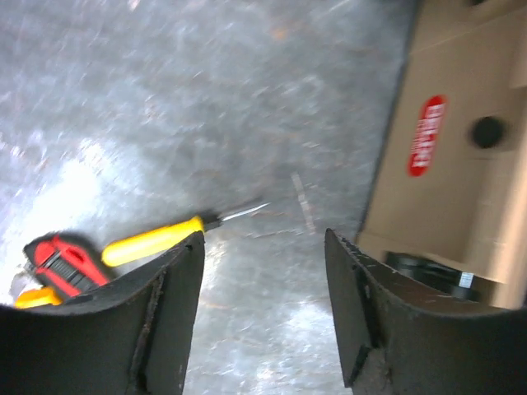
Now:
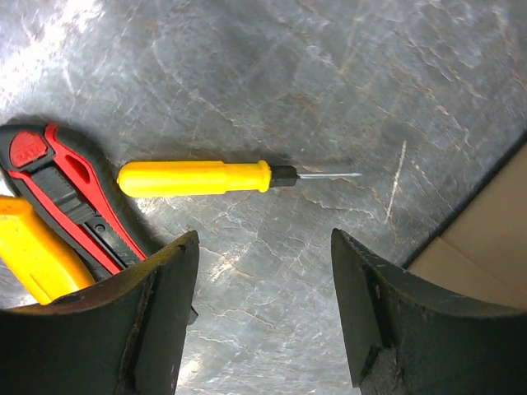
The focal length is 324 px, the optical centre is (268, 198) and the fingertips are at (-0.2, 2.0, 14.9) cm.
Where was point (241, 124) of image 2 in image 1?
[172, 199]
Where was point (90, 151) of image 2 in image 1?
[80, 243]
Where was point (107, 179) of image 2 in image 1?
[95, 258]
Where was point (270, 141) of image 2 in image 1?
[196, 203]
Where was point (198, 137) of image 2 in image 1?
[147, 216]
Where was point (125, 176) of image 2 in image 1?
[106, 253]
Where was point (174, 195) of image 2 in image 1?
[140, 257]
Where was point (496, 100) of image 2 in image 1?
[345, 126]
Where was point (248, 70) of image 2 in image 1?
[164, 166]
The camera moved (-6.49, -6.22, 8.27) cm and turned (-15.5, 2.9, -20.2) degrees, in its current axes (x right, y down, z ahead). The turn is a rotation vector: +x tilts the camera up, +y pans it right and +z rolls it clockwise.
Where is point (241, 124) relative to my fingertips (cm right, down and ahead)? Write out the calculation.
Same point in image 1: (172, 199)
Lens distortion: small
With the camera's turn undone = (172, 199) rotated by (15.5, -2.9, 20.2) degrees = (171, 71)
Parallax in x = 171 - 241 = -70 px
Pixels from centre = 171 - 268 = -97 px
Depth = (focal length * move right - pixels from centre * move ahead) / parallax = (324 * (-6.49) - (-97) * 8.27) / (-70) = (-2102.76 - (-802.19)) / (-70) = -1300.57 / (-70) = 18.6 cm
Right of the camera = (x - centre x) * depth / focal length = (241 - 268) * 18.6 / 324 = -1.6 cm
Down from the camera = (y - centre y) * depth / focal length = (124 - 198) * 18.6 / 324 = -4.2 cm
Offset = (right, down, depth) - fingertips = (-1.6, -4.2, 18.6) - (-0.2, 2.0, 14.9) = (-1.4, -6.2, 3.7) cm
Between the fingers? no
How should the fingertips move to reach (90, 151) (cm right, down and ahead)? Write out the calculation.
Same point in image 1: (80, 243)
Lens distortion: small
With the camera's turn undone = (80, 243) rotated by (15.5, -2.9, 20.2) degrees = (64, 81)
Parallax in y = 81 - 151 = -70 px
Pixels from centre = 81 - 198 = -117 px
Depth = (focal length * move down - pixels from centre * move ahead) / parallax = (324 * (-6.22) - (-117) * 8.27) / (-70) = (-2015.28 - (-967.59)) / (-70) = -1047.69 / (-70) = 15.0 cm
Right of the camera ~ -8.4 cm
Down from the camera ~ -2.2 cm
Offset = (right, down, depth) - fingertips = (-8.4, -2.2, 15.0) - (-0.2, 2.0, 14.9) = (-8.2, -4.2, 0.1) cm
Between the fingers? no
